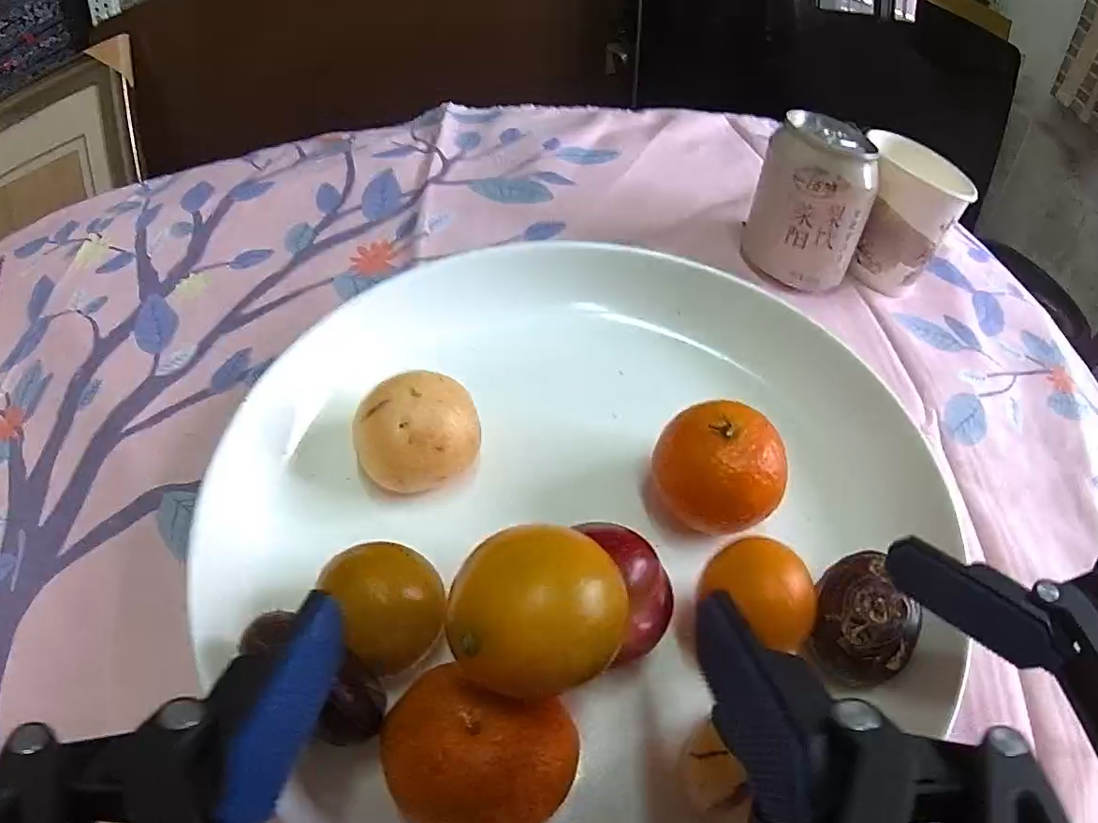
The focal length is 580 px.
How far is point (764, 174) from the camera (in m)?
0.262
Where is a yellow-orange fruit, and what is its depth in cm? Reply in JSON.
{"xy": [538, 609], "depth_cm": 10.3}
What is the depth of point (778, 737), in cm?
7.4
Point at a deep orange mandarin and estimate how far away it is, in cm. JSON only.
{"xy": [721, 466], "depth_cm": 16.6}
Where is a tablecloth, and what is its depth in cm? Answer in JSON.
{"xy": [87, 361], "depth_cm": 24.5}
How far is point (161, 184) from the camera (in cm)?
35.8
